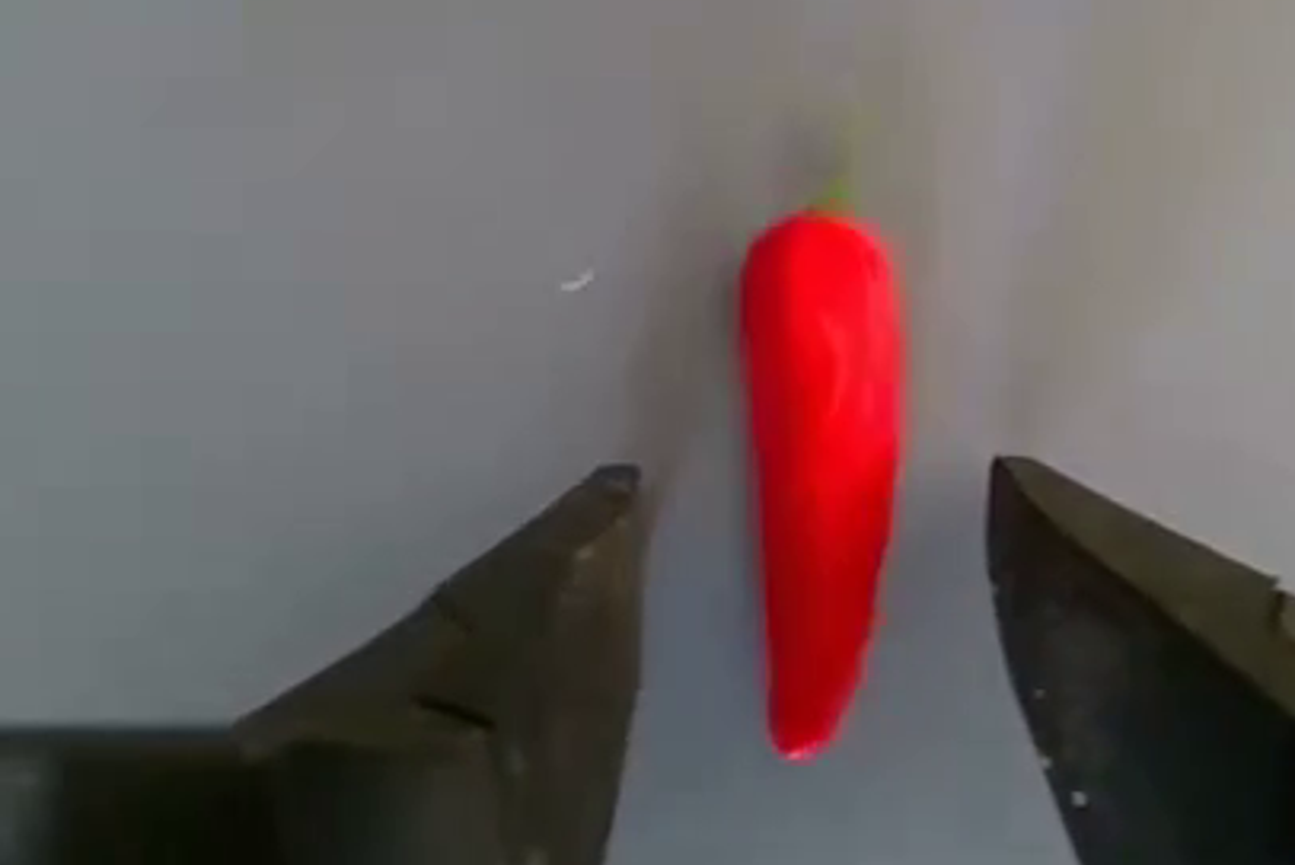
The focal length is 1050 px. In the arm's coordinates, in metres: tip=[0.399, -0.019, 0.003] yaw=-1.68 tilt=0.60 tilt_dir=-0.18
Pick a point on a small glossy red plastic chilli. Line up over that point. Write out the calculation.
Small glossy red plastic chilli: pixel (821, 473)
Spot straight below the gripper: (803, 525)
Error right in the image ≈ 0.002 m
Error up in the image ≈ 0.004 m
Image right, in the arm's axes = (cos(yaw), sin(yaw)) = (cos(-1.68), sin(-1.68)) = (-0.109, -0.994)
Image up, in the arm's axes = (-sin(yaw), cos(yaw)) = (0.994, -0.109)
Move = error right * image right + error up * image up = 0.002 * (-0.109, -0.994) + 0.004 * (0.994, -0.109) = (0.004, -0.002) m
New position = tip + move = (0.399, -0.019) + (0.004, -0.002) = (0.403, -0.021) m
Distance to move = sqrt(0.004^2 + (-0.002)^2) = 0.004 m
Already lined up (within 0.02 m)? 0.004 < 0.02, so yes
